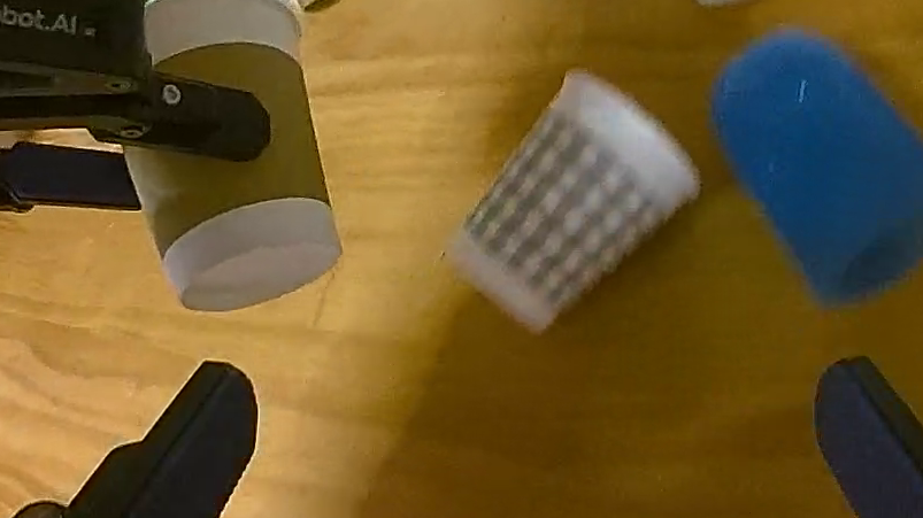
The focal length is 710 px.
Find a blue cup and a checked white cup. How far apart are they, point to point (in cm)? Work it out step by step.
Blue cup: pixel (833, 160), depth ~ 24.0 cm
Checked white cup: pixel (575, 200), depth ~ 26.0 cm
Difference in the image plane ~ 9.4 cm
Depth difference = 26.0 - 24.0 = 2.0 cm
Straight-line distance = sqrt(difference in the image plane**2 + depth difference**2) = sqrt(9.4**2 + 2.0**2) = 9.6 cm
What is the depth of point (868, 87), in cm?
25.5
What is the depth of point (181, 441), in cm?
8.3
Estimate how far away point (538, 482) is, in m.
0.264
